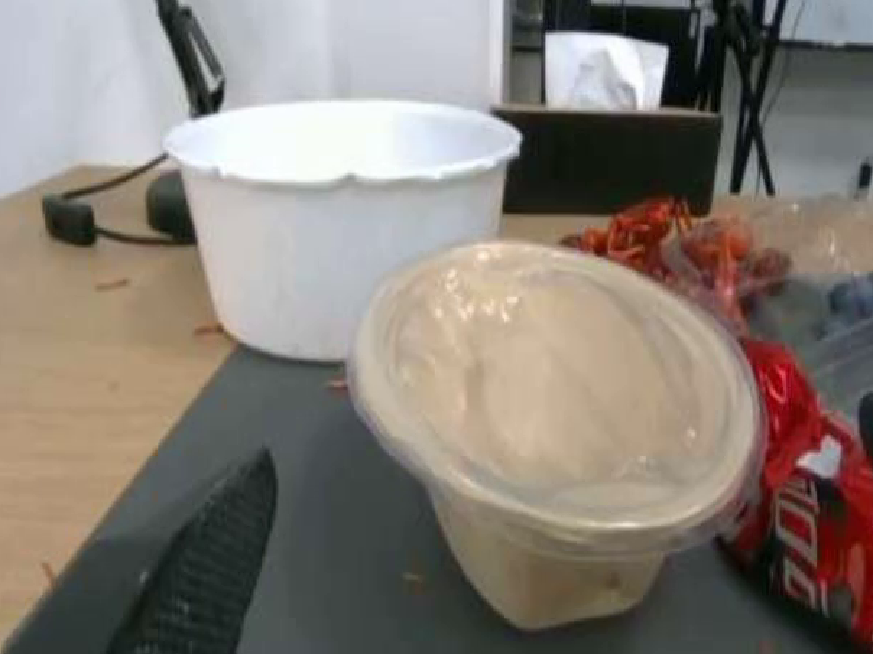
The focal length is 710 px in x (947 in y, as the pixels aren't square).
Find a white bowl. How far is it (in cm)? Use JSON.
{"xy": [337, 217], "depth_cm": 37.5}
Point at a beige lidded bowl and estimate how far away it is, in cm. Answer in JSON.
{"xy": [555, 425], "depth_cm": 27.8}
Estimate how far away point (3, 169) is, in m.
0.804
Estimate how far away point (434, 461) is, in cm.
20.2
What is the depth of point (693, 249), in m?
0.492
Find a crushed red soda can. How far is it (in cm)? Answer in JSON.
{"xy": [844, 550], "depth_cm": 23.7}
